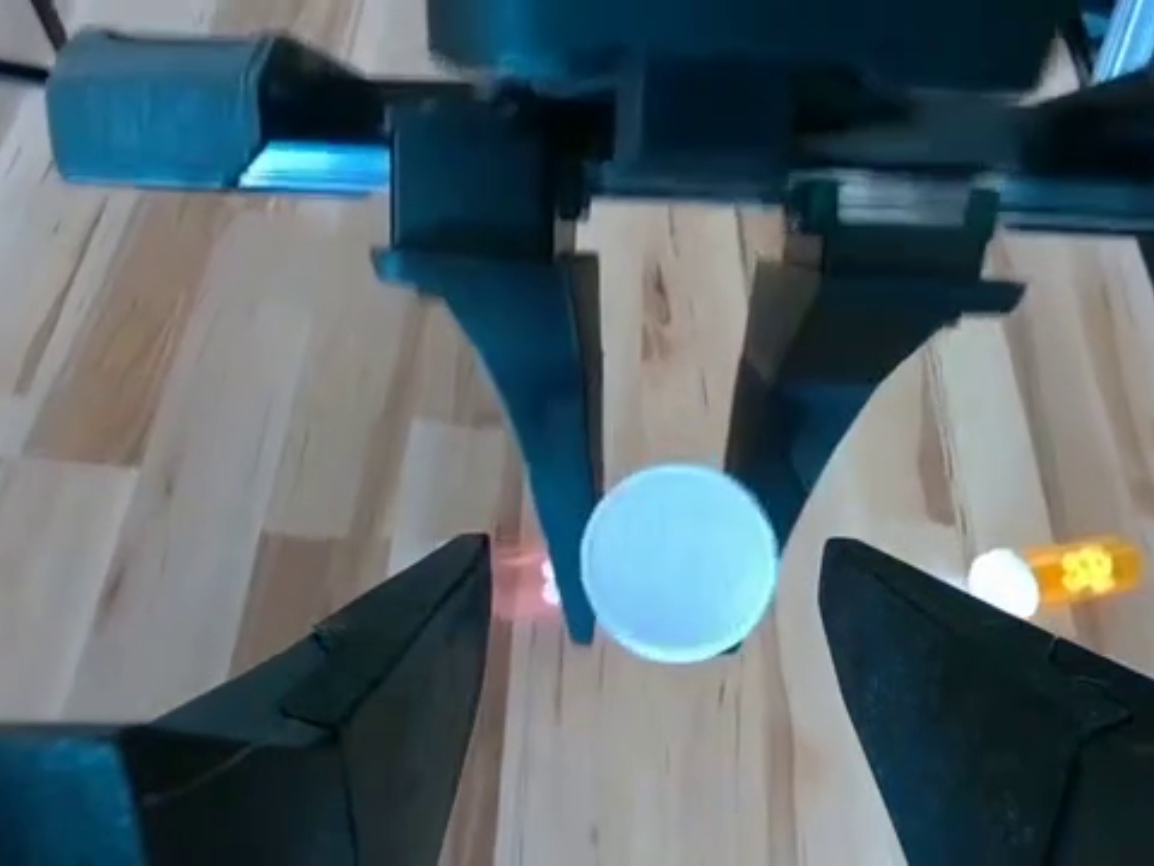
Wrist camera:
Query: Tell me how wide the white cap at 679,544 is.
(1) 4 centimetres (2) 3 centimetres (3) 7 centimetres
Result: (2)
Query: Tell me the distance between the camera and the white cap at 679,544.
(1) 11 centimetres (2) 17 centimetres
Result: (1)
